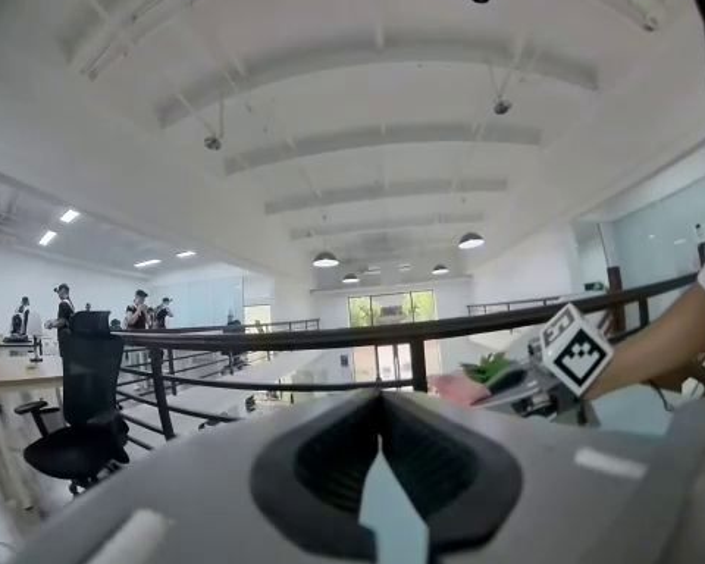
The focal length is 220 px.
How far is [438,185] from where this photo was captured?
4.570 m

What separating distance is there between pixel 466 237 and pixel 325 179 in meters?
3.253

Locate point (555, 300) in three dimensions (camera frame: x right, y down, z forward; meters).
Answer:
(4.041, 0.376, 3.383)

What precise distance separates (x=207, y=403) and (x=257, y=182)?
4101 mm

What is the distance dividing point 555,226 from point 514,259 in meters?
1.540

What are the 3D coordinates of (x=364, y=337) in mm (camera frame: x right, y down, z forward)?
(46, 211, 831)

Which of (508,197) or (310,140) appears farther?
(508,197)

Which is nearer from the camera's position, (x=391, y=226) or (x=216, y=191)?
(x=216, y=191)

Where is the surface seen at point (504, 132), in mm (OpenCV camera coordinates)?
(2574, -2623, 2885)

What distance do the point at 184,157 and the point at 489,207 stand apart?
6.934 meters

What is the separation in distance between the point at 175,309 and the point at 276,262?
3959 mm

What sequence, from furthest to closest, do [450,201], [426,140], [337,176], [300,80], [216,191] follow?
[450,201] → [337,176] → [216,191] → [426,140] → [300,80]

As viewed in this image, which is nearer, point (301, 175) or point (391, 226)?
point (301, 175)

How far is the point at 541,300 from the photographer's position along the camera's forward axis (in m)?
3.620

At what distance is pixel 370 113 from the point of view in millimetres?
2828

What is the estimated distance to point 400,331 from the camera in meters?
0.816

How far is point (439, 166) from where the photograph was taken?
13.163 feet

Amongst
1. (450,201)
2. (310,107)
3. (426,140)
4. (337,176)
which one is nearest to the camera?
(310,107)

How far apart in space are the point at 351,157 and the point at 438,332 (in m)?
3.900

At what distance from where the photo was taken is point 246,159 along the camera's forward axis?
3.567m

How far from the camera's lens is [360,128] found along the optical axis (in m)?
3.135

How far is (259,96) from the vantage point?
2318mm

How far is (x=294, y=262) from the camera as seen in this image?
6.883 m
